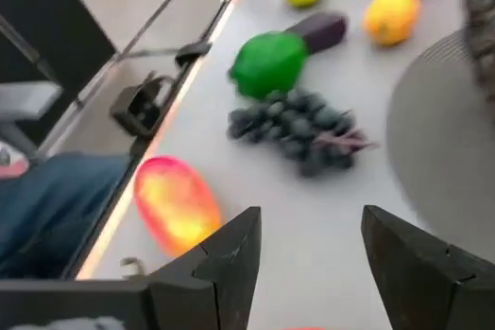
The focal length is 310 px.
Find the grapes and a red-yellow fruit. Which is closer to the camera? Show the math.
Grapes: at (295, 140), depth ~ 26.4 cm
Red-yellow fruit: at (174, 202), depth ~ 23.4 cm
Compare the depths: 23.4 < 26.4
Closer to the camera: red-yellow fruit
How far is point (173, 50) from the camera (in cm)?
210.7
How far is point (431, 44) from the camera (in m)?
0.343
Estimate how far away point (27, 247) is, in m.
0.589
